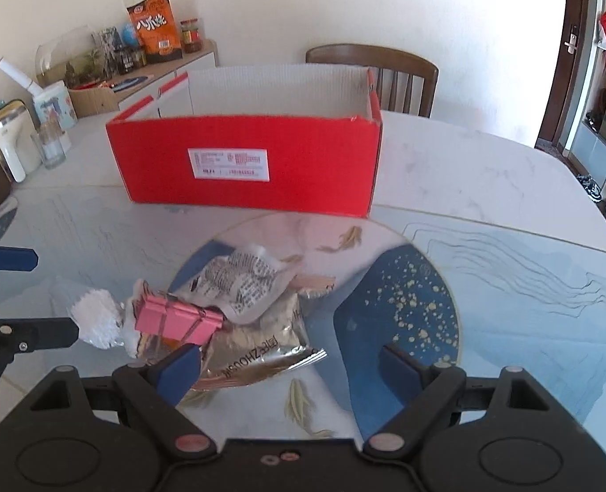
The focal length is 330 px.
Looking through the camera, the sideboard near x=156, y=72 is about thirty-three inches away.
The camera depth at the pink binder clip near x=178, y=319 is seven inches.
Comparing the open red cardboard box near x=249, y=169 and the silver foil packet near x=253, y=346, the more distant object is the open red cardboard box.
Seen from the camera, pixel x=344, y=219 lies at a depth of thirteen inches.
In this image, the depth of the white printed packet near x=240, y=288 is roughly eight inches.
